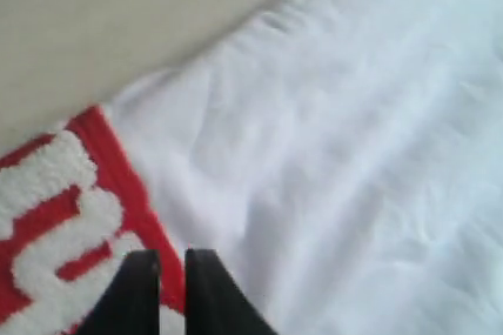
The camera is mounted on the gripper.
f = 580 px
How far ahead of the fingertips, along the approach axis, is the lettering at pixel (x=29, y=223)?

10.7 centimeters.

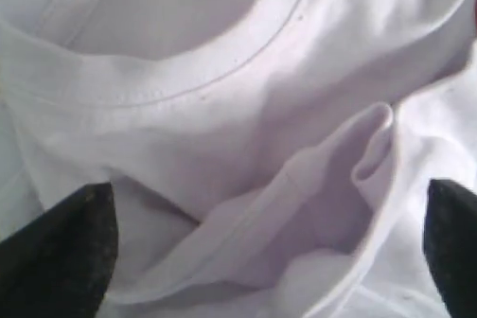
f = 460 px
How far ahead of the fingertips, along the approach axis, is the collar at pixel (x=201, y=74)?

3.0 centimeters.

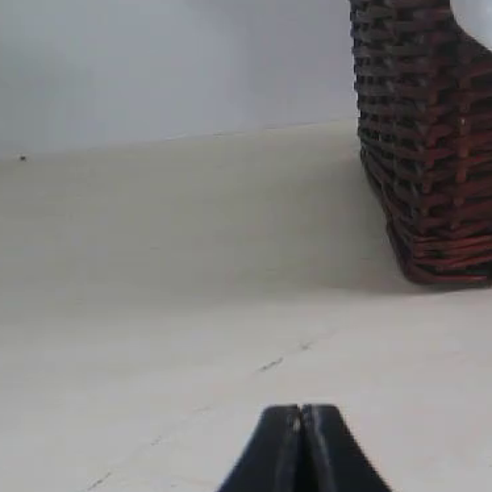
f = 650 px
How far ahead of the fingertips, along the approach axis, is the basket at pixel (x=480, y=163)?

27.7 centimeters.

